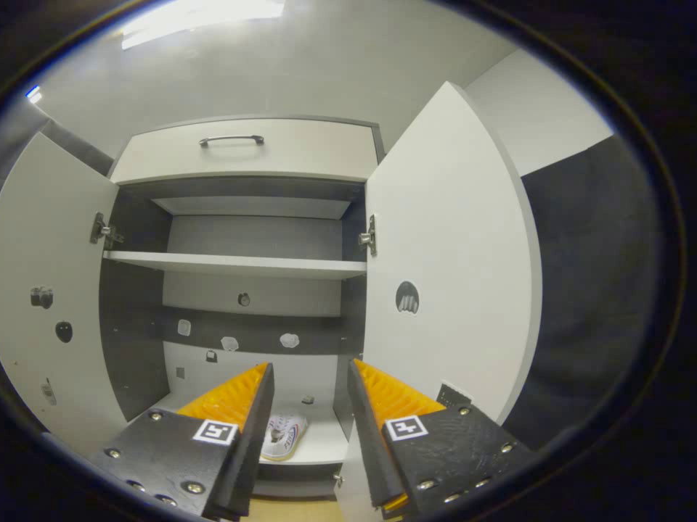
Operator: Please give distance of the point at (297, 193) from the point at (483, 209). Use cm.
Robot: 34
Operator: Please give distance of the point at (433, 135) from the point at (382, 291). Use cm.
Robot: 22
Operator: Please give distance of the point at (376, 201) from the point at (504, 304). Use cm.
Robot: 25
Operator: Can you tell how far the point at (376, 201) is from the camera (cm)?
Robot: 33
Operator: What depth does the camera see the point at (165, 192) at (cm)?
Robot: 33
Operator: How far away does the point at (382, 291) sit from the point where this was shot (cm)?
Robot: 30
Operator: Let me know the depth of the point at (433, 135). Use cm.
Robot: 18
